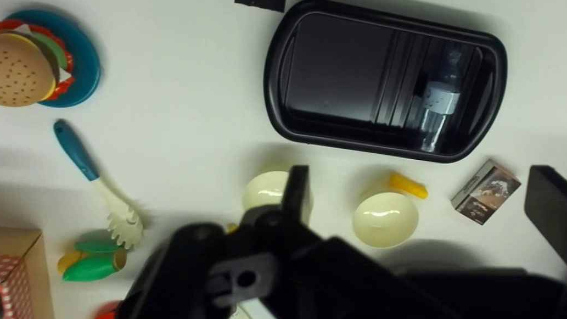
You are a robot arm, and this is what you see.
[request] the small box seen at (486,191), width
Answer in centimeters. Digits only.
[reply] 4.8
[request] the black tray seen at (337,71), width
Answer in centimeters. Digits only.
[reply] 14.9
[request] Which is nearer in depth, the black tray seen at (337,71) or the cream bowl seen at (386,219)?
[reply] black tray
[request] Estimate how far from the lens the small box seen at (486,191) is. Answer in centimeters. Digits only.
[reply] 48.6
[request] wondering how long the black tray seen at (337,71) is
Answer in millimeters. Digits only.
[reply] 248
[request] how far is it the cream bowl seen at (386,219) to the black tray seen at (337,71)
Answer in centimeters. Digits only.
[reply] 20.1
